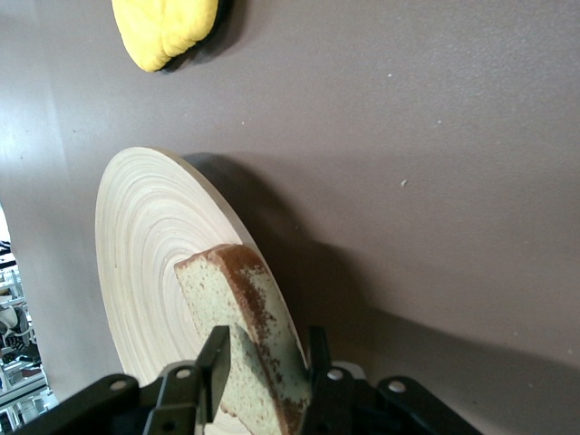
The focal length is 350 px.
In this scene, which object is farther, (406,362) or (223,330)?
(406,362)

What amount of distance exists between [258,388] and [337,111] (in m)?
0.138

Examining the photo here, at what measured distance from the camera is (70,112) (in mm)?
455

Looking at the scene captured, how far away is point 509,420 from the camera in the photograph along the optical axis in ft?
0.483

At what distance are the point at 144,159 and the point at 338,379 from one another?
0.687 feet

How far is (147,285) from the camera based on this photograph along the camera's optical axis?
12.90 inches

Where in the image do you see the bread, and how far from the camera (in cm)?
[258,344], 15.4 cm

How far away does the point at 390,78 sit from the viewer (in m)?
0.152

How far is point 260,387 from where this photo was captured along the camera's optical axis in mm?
160

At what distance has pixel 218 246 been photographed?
0.176 m

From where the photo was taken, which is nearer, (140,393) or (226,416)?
(140,393)

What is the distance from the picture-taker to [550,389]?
134 mm

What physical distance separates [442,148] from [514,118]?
27 millimetres

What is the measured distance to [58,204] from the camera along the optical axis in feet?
1.940

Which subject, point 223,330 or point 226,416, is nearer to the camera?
point 223,330

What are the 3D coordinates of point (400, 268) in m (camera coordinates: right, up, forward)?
(0.052, -0.024, 0.169)

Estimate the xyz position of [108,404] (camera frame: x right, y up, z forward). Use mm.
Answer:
(-53, -54, 100)

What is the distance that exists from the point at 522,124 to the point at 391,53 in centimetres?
6.0
